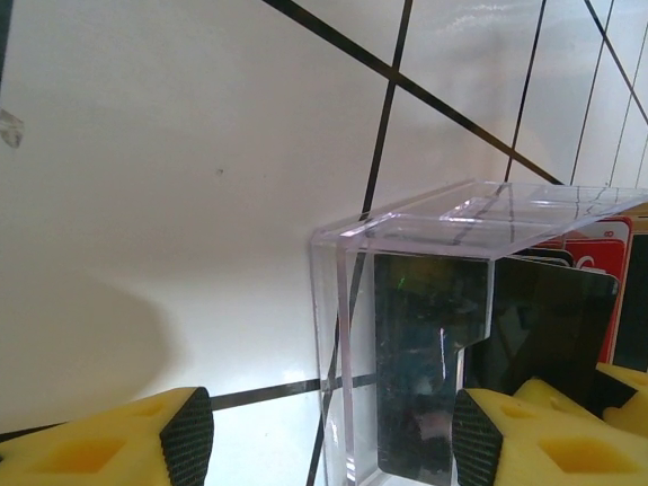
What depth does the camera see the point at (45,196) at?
Roughly 3.1 in
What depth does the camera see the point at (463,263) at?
Roughly 4.8 in
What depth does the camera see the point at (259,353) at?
Roughly 4.8 in
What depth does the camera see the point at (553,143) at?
Roughly 9.8 in
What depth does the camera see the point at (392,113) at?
Roughly 5.6 in
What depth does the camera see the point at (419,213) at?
Roughly 6.0 in
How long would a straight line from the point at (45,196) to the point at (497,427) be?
Roughly 3.4 in
